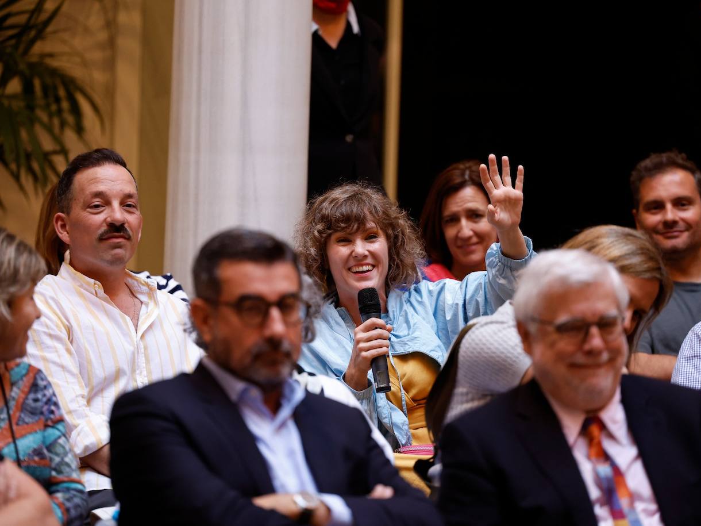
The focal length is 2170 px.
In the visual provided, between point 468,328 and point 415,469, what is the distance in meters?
0.50

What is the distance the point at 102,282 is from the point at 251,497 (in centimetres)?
264

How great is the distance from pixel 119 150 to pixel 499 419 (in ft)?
22.5

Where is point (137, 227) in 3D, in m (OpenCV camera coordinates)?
(-0.67, -0.11, 6.83)

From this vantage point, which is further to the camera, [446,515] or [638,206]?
[638,206]

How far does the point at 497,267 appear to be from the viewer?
6.68 metres

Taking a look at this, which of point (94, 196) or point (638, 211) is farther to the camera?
point (638, 211)

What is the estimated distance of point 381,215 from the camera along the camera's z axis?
7304 mm

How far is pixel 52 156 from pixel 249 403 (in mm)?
6624

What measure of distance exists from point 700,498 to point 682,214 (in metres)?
4.41

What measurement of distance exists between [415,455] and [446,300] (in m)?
1.35

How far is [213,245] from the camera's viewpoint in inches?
173

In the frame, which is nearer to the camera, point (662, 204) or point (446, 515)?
point (446, 515)

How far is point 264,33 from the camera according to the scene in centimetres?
813

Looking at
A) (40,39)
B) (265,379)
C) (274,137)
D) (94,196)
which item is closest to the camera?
(265,379)

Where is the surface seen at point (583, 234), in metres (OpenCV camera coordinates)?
(0.60, -0.07, 5.60)

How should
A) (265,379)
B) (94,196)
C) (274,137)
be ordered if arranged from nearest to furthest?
(265,379) → (94,196) → (274,137)

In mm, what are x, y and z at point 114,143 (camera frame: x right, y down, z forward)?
(-1199, -606, 11028)

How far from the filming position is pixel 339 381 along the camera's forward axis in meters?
5.48

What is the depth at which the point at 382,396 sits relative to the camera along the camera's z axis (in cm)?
658

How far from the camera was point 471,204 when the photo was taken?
860cm

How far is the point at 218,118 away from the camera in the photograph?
816 cm

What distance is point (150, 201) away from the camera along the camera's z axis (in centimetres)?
1121
